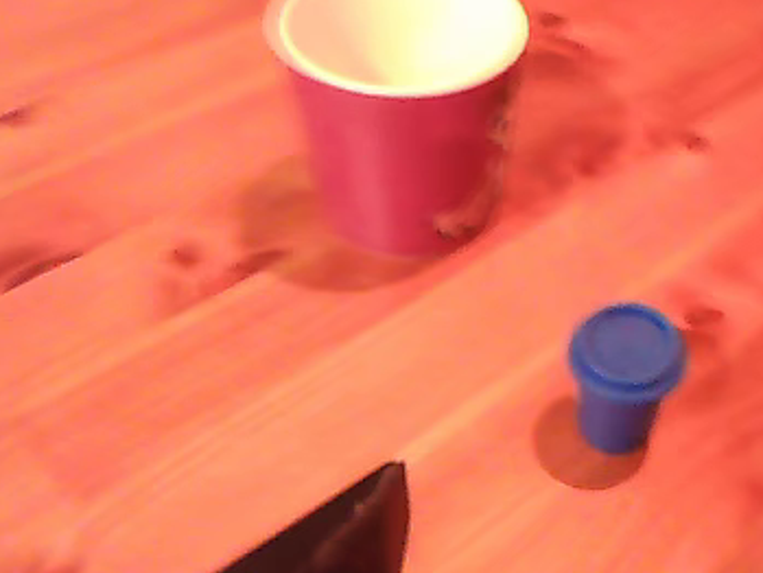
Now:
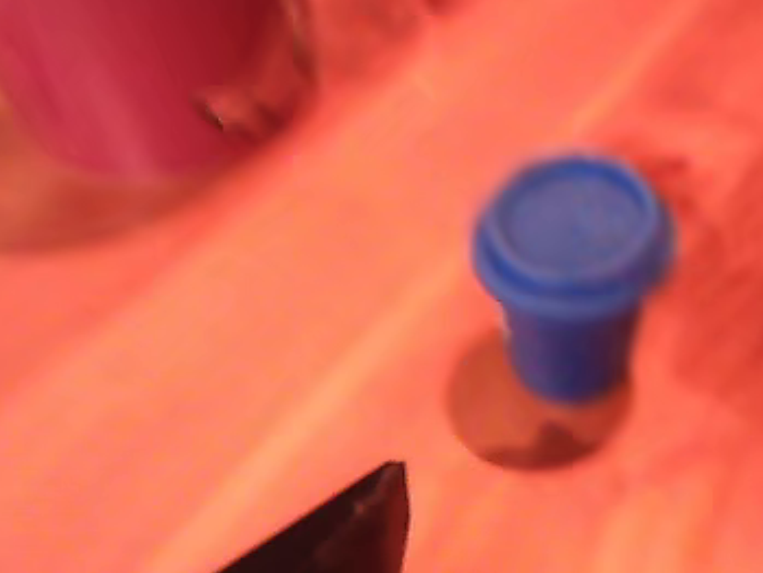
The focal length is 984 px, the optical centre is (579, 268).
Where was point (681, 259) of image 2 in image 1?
[698, 378]
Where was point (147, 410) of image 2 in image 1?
[363, 396]
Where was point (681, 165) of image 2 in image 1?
[719, 315]
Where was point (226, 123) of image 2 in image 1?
[442, 232]
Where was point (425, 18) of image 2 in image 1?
[577, 178]
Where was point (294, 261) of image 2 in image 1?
[462, 326]
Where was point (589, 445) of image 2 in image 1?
[612, 478]
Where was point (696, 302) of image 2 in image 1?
[701, 409]
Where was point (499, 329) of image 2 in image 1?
[573, 397]
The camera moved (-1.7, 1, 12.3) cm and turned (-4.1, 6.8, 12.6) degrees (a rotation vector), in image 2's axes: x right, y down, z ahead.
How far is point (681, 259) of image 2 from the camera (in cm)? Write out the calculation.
Same point in image 1: (698, 378)
Lens distortion: small
With the camera's turn undone = (698, 378) rotated by (4.1, -6.8, -12.6) degrees = (594, 292)
Parallax in x = 594 - 681 = -87 px
Pixels from centre = 594 - 579 = 15 px
Depth = (focal length * move right - pixels from centre * move ahead) / parallax = (984 * (-1.7) - 15 * 12.3) / (-87) = (-1672.8 - 184.5) / (-87) = -1857.3 / (-87) = 21.3 cm
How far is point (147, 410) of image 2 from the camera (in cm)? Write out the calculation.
Same point in image 1: (363, 396)
Lens distortion: small
With the camera's turn undone = (363, 396) rotated by (4.1, -6.8, -12.6) degrees = (267, 386)
Parallax in x = 267 - 147 = 120 px
Pixels from centre = 267 - 579 = -312 px
Depth = (focal length * move right - pixels from centre * move ahead) / parallax = (984 * (-1.7) - (-312) * 12.3) / 120 = (-1672.8 - (-3837.6)) / 120 = 2164.8 / 120 = 18.0 cm
